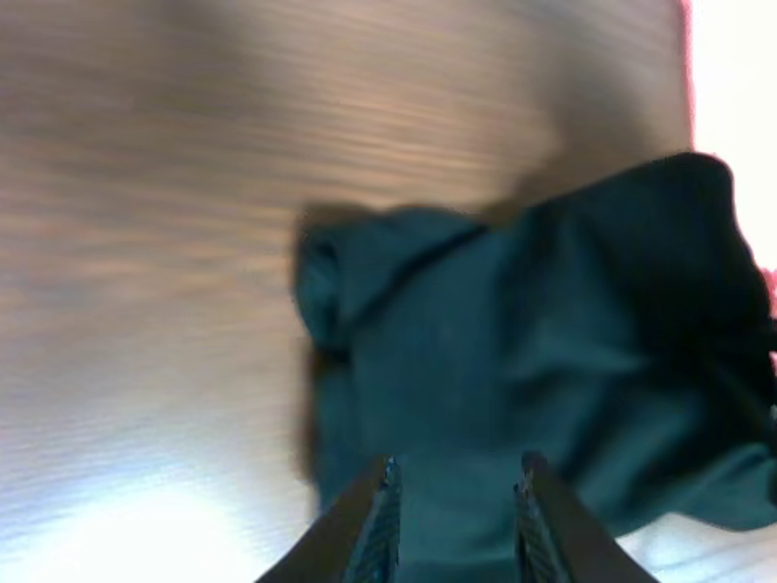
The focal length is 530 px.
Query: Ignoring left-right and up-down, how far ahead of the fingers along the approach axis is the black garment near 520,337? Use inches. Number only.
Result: 7.7
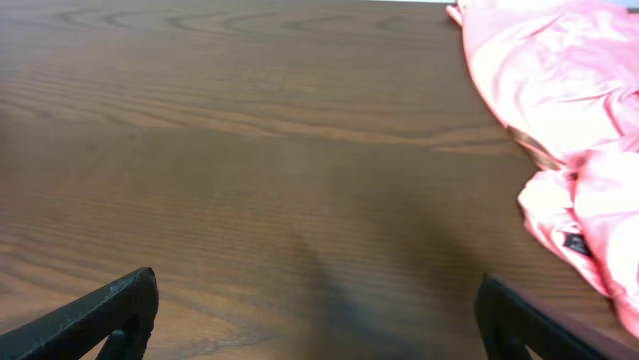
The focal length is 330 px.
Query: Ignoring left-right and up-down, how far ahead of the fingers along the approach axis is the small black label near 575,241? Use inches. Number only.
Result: 4.5
